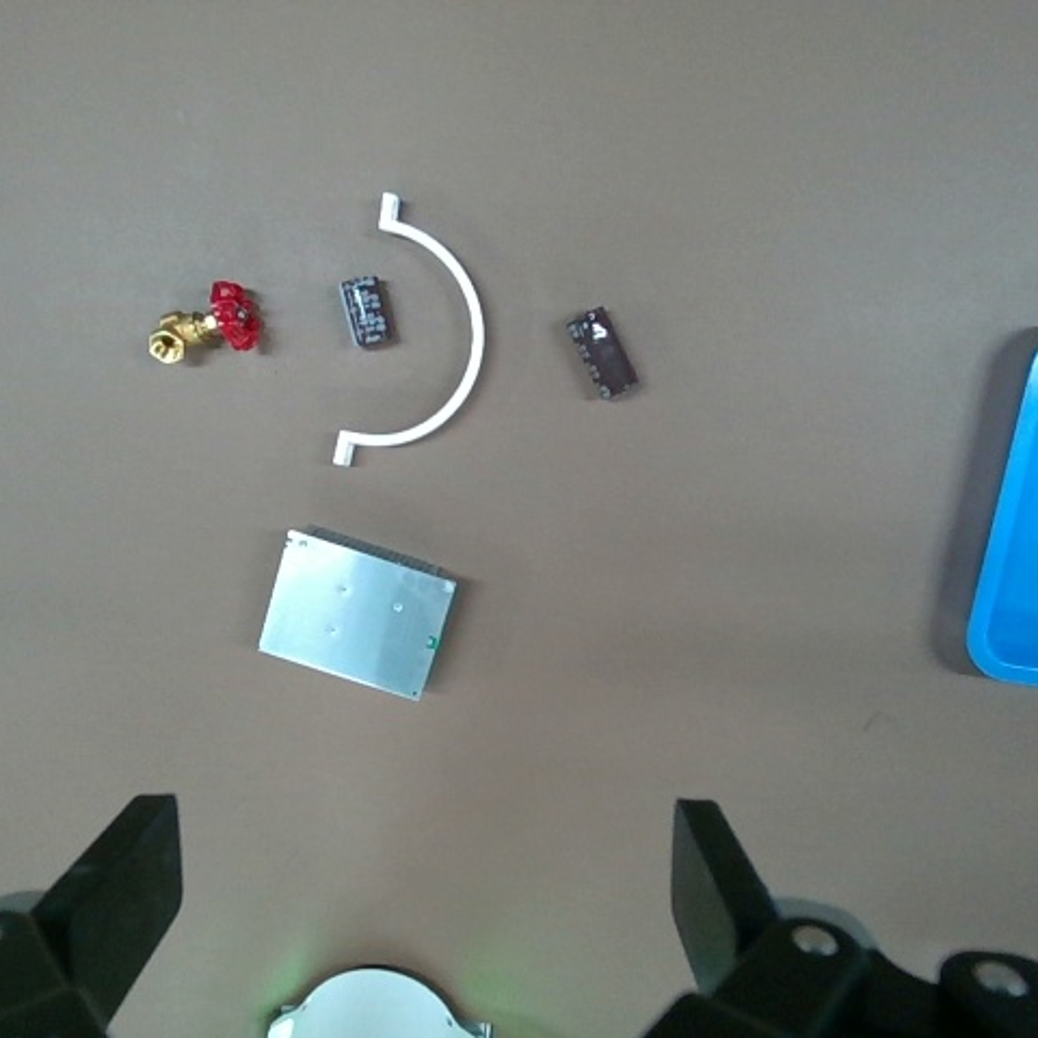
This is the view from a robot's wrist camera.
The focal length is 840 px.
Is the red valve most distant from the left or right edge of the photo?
right

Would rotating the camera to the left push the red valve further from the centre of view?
no

